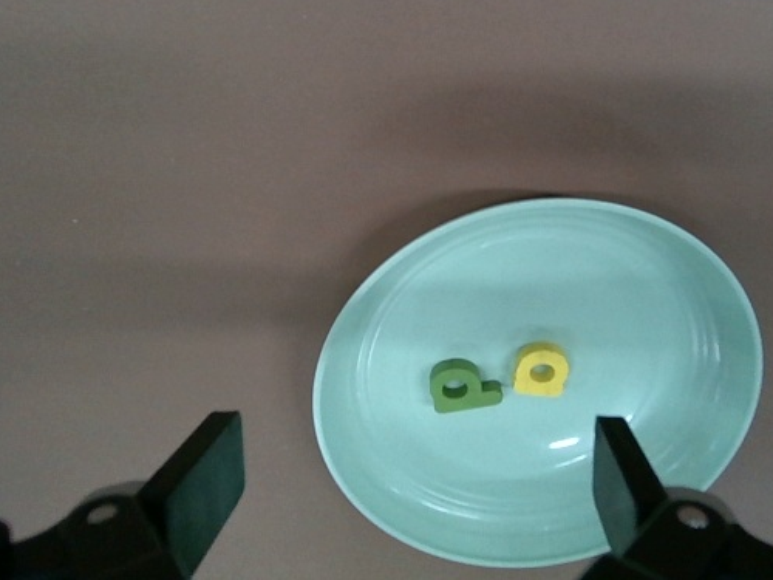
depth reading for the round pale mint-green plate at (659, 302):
27 cm
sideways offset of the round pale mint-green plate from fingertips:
right 10 cm
